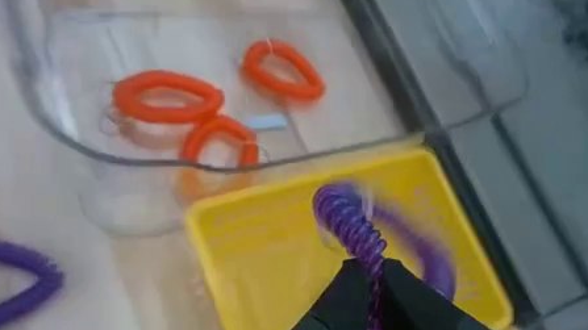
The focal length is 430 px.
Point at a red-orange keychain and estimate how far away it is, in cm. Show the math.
Position in the image: (305, 92)
Opposite edges: (246, 51), (324, 90)
Apparent size = sqrt((324 - 246)^2 + (90 - 51)^2) = 87 px
Actual size: about 5.8 cm
Depth = focal length * actual size / apparent size = 430 * 5.8 / 87 = 28.7 cm
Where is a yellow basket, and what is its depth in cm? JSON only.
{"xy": [270, 259], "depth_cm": 24.3}
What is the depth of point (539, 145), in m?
1.881
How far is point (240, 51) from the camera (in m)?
0.291
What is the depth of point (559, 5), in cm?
250.6
